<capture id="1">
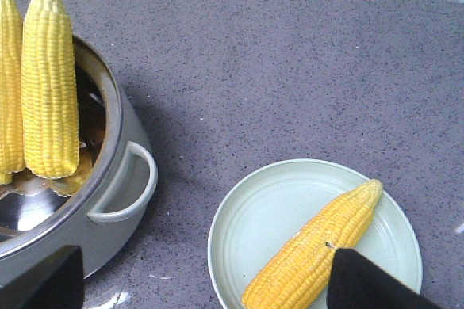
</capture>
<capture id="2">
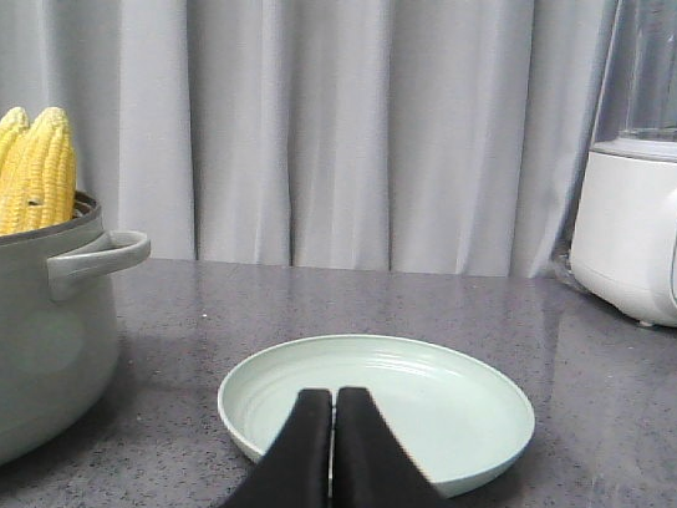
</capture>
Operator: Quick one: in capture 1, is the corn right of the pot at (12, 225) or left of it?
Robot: right
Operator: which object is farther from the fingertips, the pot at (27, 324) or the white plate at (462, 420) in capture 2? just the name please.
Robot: white plate
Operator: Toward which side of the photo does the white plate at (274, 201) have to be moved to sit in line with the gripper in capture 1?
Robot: left
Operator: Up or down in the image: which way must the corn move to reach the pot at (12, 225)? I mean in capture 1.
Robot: up
